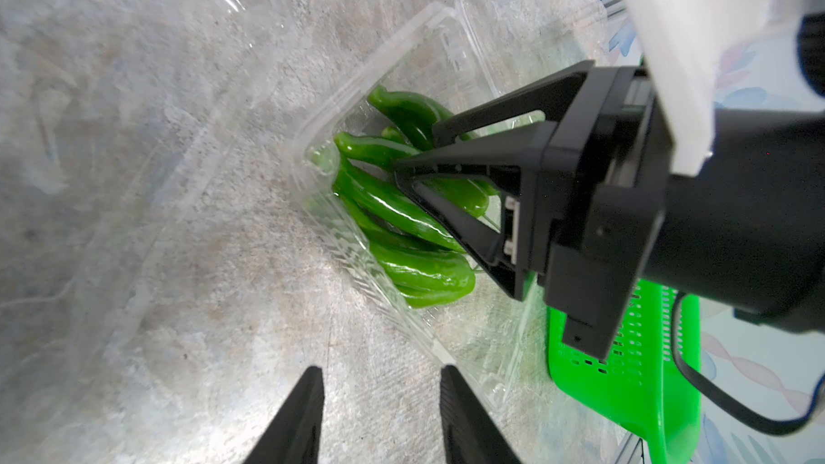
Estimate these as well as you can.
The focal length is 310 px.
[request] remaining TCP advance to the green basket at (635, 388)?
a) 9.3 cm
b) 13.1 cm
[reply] a) 9.3 cm
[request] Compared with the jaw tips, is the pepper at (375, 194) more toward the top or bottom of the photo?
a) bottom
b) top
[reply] b) top
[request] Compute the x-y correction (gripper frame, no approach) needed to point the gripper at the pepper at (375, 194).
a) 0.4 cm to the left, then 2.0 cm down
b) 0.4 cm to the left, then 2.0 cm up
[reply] b) 0.4 cm to the left, then 2.0 cm up
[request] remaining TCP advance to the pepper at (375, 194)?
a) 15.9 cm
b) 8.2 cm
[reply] b) 8.2 cm
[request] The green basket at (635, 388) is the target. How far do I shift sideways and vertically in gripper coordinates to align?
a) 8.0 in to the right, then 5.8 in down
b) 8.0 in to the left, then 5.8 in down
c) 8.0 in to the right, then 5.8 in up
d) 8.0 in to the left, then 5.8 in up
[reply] a) 8.0 in to the right, then 5.8 in down
